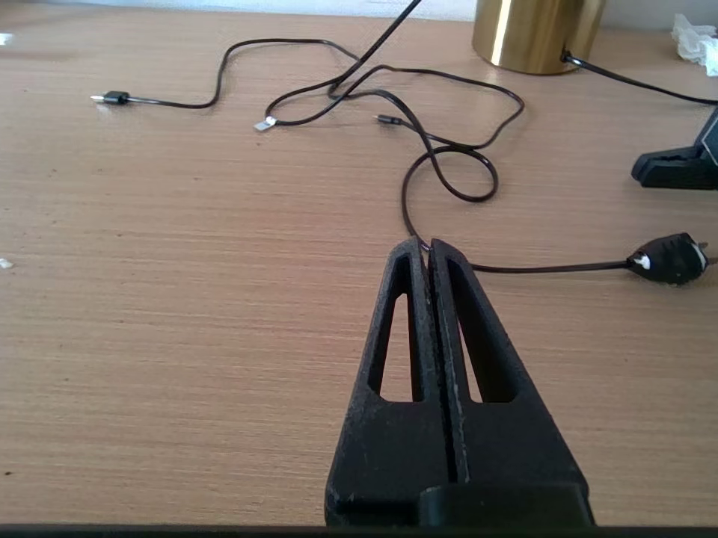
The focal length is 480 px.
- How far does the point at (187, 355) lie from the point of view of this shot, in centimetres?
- 26.9 centimetres
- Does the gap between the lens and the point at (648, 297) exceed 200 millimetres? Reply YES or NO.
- YES
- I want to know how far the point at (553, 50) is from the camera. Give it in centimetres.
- 43.4 centimetres
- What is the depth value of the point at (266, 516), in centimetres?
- 21.5 centimetres
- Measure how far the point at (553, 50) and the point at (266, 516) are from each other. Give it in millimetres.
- 441 millimetres
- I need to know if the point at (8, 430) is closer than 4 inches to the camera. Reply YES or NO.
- NO
